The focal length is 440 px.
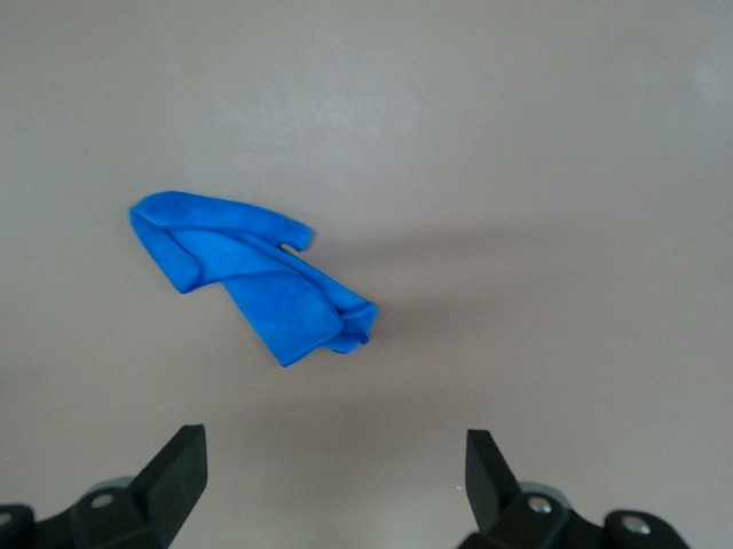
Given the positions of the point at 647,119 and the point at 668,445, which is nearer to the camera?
the point at 647,119

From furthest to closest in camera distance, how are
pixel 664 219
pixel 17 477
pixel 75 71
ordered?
1. pixel 17 477
2. pixel 664 219
3. pixel 75 71

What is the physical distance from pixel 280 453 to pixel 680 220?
0.548m

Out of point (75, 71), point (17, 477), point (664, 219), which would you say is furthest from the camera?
point (17, 477)

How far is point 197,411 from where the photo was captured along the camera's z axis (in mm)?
533

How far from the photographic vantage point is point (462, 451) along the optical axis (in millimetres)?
556

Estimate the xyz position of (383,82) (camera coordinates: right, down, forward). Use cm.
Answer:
(1.4, -20.0, 45.6)

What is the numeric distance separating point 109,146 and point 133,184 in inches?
1.74

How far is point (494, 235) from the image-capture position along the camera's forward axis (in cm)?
49.6

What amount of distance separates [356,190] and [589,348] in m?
0.335

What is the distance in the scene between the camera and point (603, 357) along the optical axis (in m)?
0.533

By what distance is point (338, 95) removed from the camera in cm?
45.8

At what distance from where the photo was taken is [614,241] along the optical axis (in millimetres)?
502

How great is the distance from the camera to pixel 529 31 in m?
0.450

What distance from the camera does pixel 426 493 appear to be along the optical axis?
56.8cm

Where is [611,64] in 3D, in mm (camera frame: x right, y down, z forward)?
(253, -222, 459)

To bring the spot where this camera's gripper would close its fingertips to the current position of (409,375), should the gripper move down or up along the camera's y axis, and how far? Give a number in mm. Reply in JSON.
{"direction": "down", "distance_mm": 60}

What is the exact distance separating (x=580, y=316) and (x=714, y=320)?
0.544ft

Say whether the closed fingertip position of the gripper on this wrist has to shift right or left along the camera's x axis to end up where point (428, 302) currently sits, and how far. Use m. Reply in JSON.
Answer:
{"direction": "right", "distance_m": 0.079}

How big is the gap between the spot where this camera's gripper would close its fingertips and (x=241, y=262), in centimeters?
33.9

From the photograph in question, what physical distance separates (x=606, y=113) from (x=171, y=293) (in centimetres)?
51.7

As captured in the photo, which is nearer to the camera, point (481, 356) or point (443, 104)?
point (443, 104)

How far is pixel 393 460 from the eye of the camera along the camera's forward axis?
1.825 feet

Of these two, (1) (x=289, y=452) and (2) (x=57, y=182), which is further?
(1) (x=289, y=452)

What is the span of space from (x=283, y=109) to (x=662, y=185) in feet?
1.390

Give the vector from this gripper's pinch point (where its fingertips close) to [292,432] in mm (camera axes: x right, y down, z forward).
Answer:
(-84, 133, 380)

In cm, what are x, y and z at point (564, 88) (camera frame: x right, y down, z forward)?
(20.5, -19.8, 46.3)
